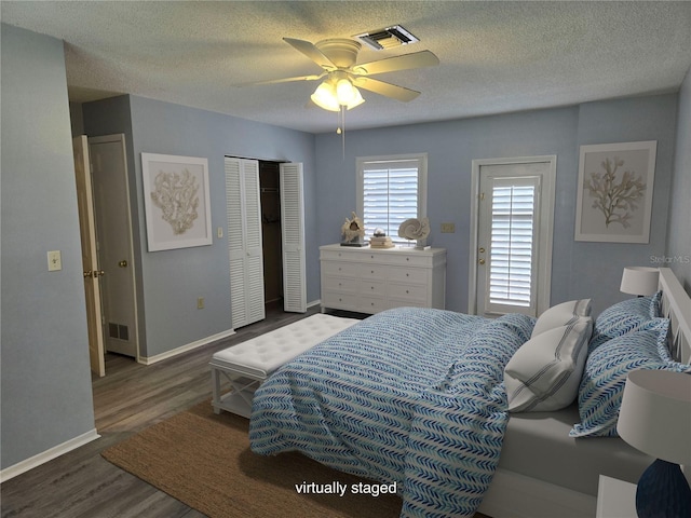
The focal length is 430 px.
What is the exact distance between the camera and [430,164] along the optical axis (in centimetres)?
519

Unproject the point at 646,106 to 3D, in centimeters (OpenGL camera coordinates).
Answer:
(270, 137, -386)

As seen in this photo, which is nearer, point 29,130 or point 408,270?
point 29,130

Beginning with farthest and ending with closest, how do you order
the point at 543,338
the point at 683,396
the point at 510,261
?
the point at 510,261 → the point at 543,338 → the point at 683,396

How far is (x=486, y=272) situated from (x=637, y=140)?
1.94 metres

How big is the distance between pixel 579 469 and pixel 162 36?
2945 mm

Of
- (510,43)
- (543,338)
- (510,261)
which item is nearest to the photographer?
(543,338)

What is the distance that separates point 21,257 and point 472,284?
4.27 m

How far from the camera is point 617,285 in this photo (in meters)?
4.16

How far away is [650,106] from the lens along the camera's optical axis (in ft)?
12.6

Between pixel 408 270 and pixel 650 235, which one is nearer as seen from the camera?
pixel 650 235

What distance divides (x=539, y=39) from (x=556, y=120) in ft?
7.23

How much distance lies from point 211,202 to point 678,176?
4127 mm

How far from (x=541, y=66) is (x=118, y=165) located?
3.56 m

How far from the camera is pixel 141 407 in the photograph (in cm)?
316

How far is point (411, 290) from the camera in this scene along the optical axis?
4984 millimetres

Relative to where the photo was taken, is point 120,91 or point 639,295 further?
point 120,91

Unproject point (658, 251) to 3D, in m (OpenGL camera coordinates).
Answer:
(2.87, 0.06, -3.96)

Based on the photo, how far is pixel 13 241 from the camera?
7.56ft

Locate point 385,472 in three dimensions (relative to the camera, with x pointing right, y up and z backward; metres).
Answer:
(0.19, -1.01, -2.03)

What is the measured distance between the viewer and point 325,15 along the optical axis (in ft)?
7.09

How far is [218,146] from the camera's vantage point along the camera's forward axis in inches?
179

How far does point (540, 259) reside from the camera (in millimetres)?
4668
